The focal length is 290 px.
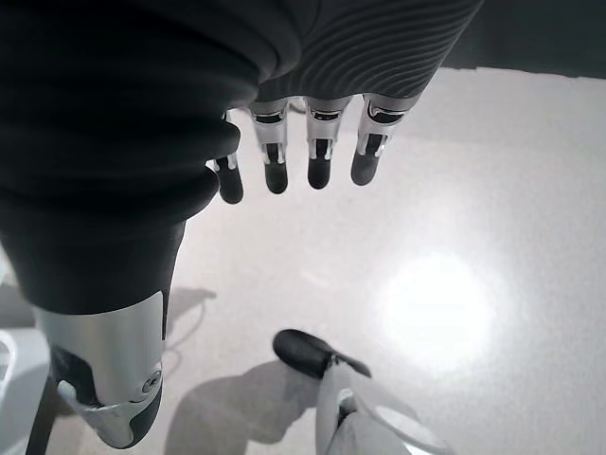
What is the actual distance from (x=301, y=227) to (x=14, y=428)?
534mm

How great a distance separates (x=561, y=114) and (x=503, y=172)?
0.171 metres

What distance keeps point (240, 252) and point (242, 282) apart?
0.060m

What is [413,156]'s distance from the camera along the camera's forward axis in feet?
1.961

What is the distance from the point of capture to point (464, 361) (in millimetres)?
509

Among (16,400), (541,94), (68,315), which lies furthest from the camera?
(541,94)

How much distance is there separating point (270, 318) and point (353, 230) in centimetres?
23.6

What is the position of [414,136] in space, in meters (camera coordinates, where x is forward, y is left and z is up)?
(0.607, -0.236, 0.190)

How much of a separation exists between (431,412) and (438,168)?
444 millimetres

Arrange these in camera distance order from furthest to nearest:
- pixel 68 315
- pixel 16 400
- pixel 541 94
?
pixel 541 94, pixel 16 400, pixel 68 315

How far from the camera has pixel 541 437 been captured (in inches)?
18.47

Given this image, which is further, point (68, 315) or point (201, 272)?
point (201, 272)

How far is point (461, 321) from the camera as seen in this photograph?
1.713ft

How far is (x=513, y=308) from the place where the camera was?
0.515 m

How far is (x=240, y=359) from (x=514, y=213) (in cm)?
58.1

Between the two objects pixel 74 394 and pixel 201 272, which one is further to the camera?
pixel 201 272

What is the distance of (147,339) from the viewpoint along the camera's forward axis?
0.060 meters

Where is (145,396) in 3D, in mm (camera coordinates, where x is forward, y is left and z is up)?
(69, 36, -39)

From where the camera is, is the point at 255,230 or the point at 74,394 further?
the point at 255,230

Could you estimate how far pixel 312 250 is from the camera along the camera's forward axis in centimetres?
58.6

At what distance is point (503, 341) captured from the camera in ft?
1.661

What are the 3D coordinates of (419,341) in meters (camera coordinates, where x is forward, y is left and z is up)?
(0.525, -0.214, -0.200)

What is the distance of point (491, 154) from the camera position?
578 mm
